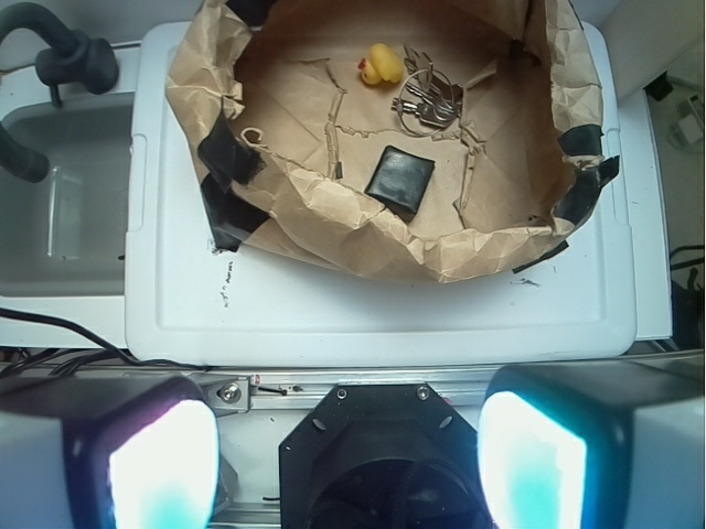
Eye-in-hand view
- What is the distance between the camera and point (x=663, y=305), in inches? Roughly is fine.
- About 11 inches
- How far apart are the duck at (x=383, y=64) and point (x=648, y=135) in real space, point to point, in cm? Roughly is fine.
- About 24 centimetres
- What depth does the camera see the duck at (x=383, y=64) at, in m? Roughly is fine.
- About 0.29 metres
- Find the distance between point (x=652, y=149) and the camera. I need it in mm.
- About 289 millimetres
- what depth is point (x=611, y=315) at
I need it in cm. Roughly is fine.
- About 28 centimetres
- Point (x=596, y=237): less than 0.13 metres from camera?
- Nope
